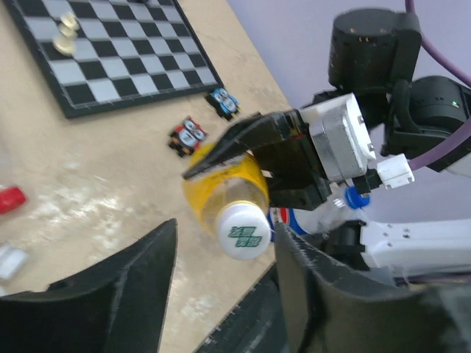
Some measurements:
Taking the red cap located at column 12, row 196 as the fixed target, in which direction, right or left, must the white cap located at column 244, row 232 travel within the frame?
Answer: Left
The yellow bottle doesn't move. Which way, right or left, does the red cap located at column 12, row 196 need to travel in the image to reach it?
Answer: Right
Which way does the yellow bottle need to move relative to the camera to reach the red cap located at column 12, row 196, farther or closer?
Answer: Farther
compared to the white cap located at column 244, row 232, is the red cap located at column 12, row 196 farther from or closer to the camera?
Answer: Farther
